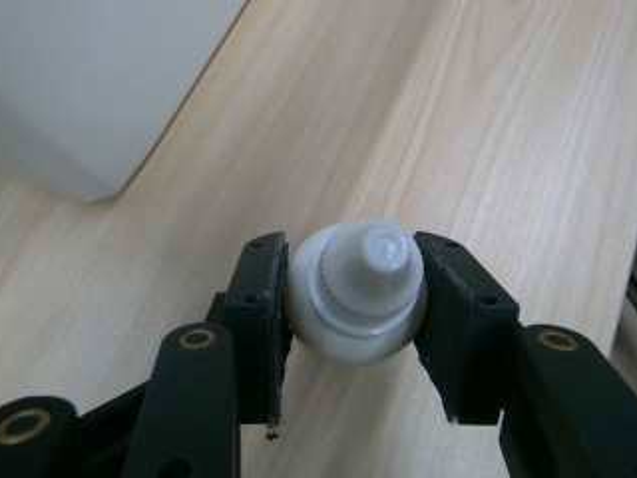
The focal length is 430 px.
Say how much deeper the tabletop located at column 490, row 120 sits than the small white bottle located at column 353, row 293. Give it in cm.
7.8 centimeters.
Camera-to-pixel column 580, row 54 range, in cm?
16.7 centimeters.
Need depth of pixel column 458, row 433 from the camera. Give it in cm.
13.2 centimeters.
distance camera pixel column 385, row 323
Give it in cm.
8.6 centimeters.
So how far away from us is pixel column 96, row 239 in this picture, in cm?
14.4 centimeters.
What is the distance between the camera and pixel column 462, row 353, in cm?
7.7 centimeters.
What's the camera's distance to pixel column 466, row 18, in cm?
16.9 centimeters.
